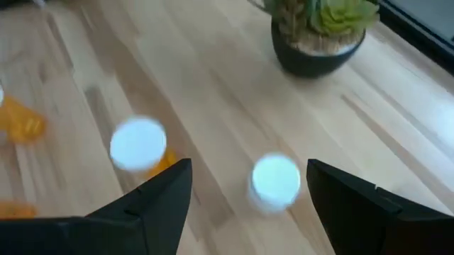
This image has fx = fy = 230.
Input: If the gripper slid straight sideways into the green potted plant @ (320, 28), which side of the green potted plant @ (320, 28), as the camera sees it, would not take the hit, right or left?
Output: right
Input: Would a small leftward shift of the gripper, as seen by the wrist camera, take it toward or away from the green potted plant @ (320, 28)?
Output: away from
